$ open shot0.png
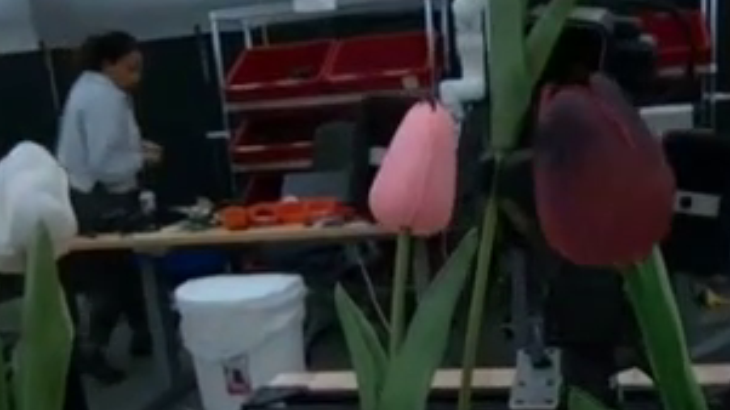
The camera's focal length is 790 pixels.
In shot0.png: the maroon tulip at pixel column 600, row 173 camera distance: 17.9 centimetres
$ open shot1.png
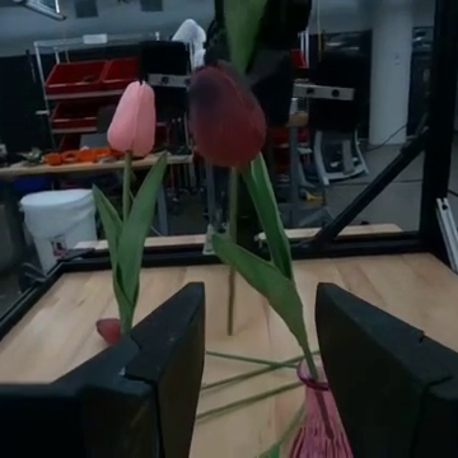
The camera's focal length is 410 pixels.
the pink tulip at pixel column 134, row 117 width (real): 2.6 centimetres
